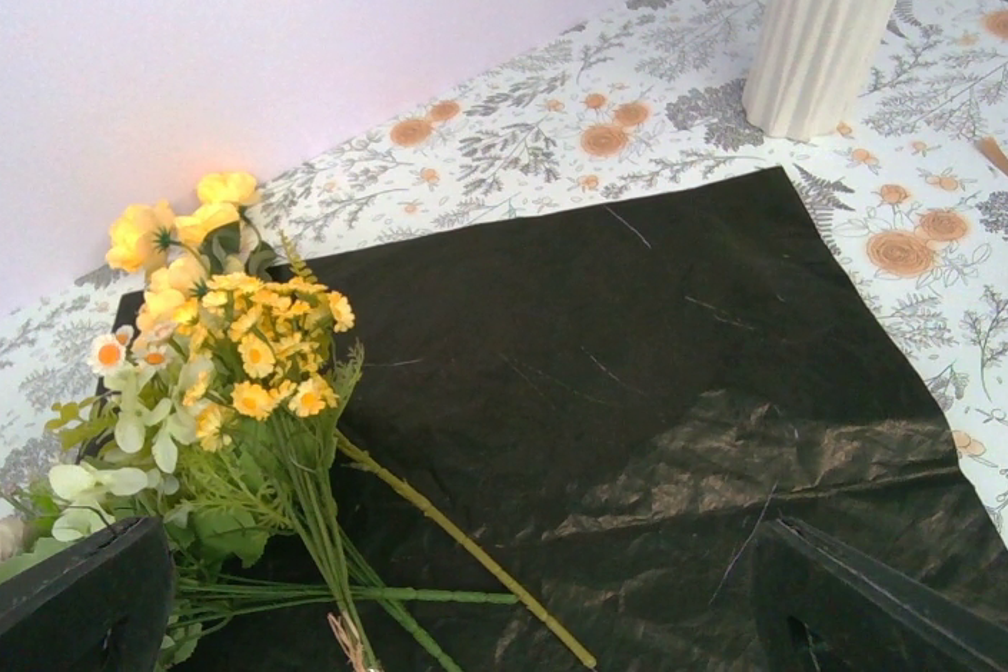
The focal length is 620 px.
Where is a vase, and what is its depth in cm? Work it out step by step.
Pixel: (824, 20)
Edge pixels: (760, 36), (869, 72)
Apparent size = √((869 - 760)² + (72 - 36)²) = 115 px
True size ≈ 8.2 cm
Depth = focal length × true size / apparent size = 620 × 8.2 / 115 = 44.2 cm
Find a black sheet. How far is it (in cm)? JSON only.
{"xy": [638, 368], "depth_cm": 40.7}
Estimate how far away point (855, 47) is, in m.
0.432
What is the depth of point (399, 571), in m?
0.361
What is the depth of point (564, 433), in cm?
39.1
